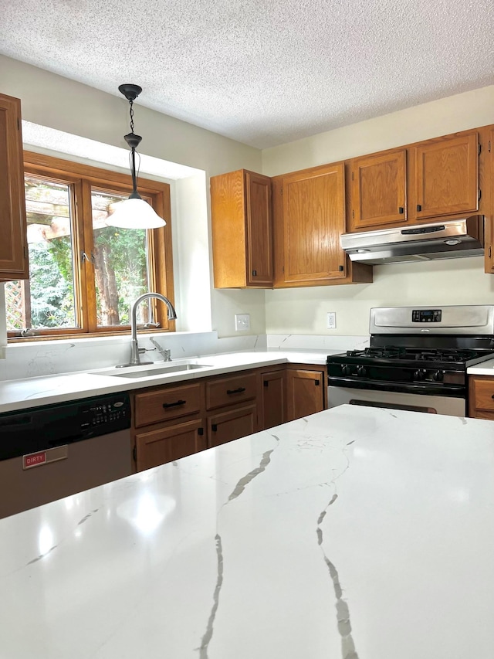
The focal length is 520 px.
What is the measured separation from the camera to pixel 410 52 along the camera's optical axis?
2.61 m

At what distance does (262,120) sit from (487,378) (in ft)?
7.20

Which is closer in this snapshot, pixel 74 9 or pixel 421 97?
pixel 74 9

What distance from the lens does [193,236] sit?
3775 mm

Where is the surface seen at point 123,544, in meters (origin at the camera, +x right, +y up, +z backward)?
(-0.16, -0.28, -0.69)

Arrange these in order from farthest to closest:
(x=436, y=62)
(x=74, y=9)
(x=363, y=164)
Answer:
1. (x=363, y=164)
2. (x=436, y=62)
3. (x=74, y=9)

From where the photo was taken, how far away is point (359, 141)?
360 cm

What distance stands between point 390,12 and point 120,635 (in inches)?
100

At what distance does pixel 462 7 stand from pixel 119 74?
1694mm

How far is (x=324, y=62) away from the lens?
2695 mm

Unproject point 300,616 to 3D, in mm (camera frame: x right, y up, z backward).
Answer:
(54, -287, -518)

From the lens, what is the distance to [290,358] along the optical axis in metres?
3.31

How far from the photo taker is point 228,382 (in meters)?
2.94

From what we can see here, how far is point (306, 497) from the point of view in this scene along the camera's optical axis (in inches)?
32.4

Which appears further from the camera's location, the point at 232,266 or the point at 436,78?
the point at 232,266

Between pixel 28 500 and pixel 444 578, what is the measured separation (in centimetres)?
179

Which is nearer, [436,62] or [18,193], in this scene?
[18,193]

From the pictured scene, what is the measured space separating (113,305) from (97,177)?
2.69ft

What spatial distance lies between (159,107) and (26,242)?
1431mm

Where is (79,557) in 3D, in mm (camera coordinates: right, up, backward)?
(-212, -288, -655)

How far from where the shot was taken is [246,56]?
2.61 m

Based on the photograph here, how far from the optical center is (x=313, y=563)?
2.04ft

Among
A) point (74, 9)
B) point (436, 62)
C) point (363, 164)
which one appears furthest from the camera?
point (363, 164)
